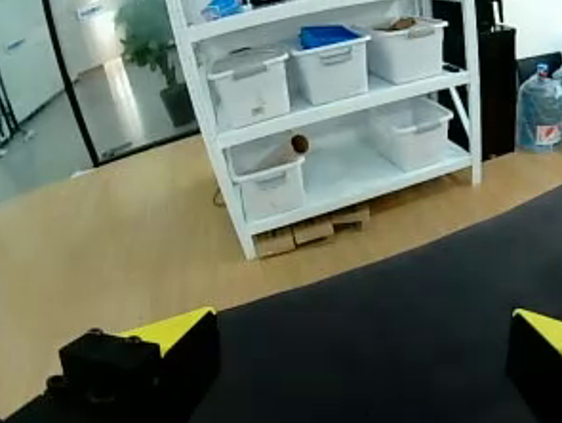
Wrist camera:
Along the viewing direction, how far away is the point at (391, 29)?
The depth is 1.53 m.
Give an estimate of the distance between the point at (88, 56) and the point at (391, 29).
Straight line: 2.25 m.
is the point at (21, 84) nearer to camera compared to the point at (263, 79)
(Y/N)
N
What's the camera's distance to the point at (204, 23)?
It's roughly 1.25 m from the lens.
